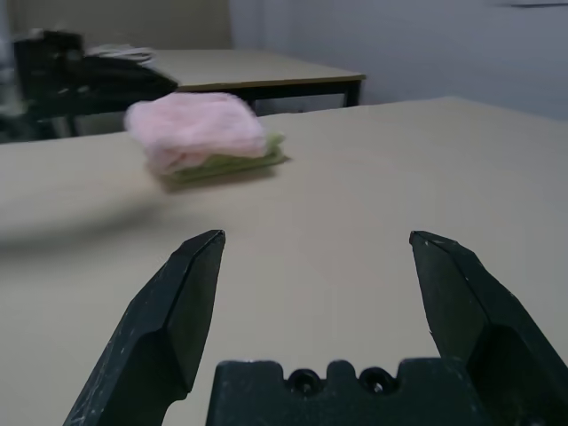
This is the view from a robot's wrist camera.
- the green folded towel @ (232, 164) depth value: 50.0 centimeters
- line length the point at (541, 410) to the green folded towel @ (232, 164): 46.2 centimeters
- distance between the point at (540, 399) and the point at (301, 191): 38.6 centimeters
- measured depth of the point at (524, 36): 102.9 centimeters
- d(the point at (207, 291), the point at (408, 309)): 20.8 centimeters
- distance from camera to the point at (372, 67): 159.2 centimeters
